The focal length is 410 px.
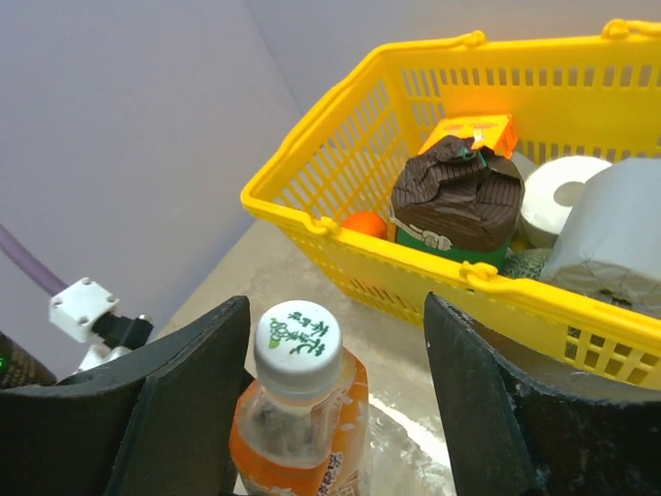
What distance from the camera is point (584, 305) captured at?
0.787 ft

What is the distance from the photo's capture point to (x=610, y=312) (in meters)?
0.232

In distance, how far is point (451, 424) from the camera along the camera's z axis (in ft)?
0.364

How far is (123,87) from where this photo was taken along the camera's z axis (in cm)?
62.8

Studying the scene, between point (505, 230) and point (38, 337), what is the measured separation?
2.301ft

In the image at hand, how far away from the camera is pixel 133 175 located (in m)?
0.674

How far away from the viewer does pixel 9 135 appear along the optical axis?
1.787 ft

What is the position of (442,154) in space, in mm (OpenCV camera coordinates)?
(87, -84, 340)

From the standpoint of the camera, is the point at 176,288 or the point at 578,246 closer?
the point at 578,246

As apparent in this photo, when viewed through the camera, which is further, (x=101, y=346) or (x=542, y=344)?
(x=542, y=344)

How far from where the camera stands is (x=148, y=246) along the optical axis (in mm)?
724

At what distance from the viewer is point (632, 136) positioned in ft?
1.449

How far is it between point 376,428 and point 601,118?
440mm

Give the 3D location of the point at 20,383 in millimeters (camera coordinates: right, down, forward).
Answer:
(-149, 61, 188)

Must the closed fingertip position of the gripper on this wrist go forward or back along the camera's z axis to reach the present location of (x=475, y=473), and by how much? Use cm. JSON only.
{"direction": "back", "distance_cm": 5.8}

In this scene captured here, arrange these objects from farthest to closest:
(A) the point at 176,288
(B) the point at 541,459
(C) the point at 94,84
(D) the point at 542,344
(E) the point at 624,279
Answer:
1. (A) the point at 176,288
2. (C) the point at 94,84
3. (D) the point at 542,344
4. (E) the point at 624,279
5. (B) the point at 541,459

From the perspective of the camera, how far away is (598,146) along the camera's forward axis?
472 millimetres

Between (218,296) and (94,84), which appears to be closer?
(94,84)

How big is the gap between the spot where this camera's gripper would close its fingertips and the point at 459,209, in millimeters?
214

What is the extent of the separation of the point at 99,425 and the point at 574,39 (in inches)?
20.25

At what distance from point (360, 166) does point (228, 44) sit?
1.226ft

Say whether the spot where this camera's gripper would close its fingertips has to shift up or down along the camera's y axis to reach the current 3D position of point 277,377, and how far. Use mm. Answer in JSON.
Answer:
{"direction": "down", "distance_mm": 24}

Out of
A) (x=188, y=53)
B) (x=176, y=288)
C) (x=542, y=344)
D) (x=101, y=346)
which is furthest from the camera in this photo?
(x=176, y=288)

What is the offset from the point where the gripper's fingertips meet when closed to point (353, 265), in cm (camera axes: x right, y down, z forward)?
(1.8, -0.6, 29.7)

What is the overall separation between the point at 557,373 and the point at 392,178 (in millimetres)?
581

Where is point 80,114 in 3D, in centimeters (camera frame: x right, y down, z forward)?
(-38.4, -20.8, 59.6)

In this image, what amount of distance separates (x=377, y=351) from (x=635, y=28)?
44.8 cm
